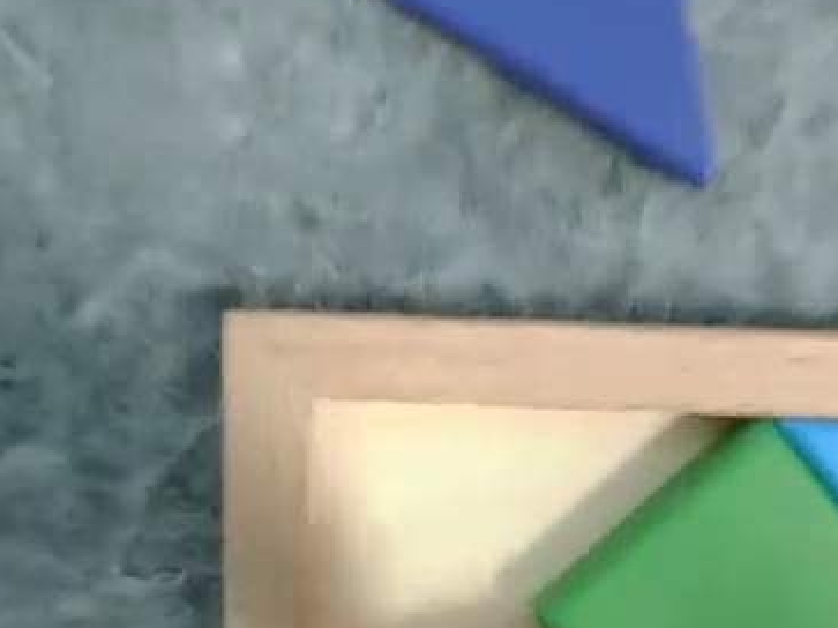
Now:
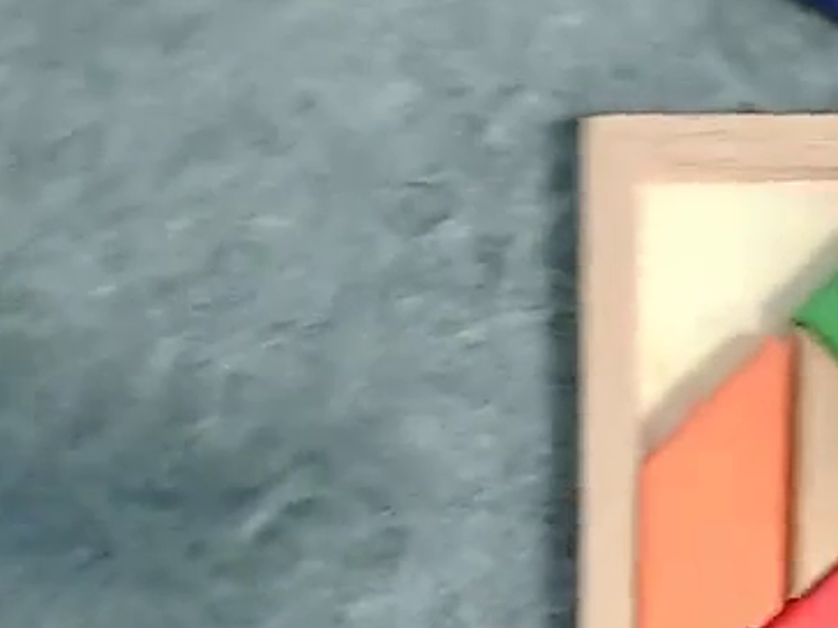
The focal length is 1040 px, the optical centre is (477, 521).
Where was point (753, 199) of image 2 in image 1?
[486, 430]
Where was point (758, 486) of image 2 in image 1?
out of view
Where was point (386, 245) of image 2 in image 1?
out of view
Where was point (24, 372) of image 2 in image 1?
out of view
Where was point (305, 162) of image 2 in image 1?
out of view
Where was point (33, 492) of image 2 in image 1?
out of view
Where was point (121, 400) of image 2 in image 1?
out of view
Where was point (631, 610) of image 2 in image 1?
out of view
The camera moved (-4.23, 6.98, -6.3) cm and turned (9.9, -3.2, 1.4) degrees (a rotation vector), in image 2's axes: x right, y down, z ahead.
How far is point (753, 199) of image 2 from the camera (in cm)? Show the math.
Same point in image 1: (486, 430)
Lens distortion: small
Without the rotation = (486, 430) rotated by (-9.9, 3.2, -1.4) degrees = (544, 609)
Parallax in y = 609 − 199 = 410 px
Pixels from centre = 609 − 521 = 88 px
Depth = (focal length × move down − pixels from centre × move ahead) / parallax = (1040 × 6.98 − 88 × (-6.3)) / 410 = (7259.2 − (-554.4)) / 410 = 7813.6 / 410 = 19.1 cm
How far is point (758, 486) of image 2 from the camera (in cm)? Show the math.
Same point in image 1: out of view, so can't triangulate
Estimated depth ≈ 18.7 cm
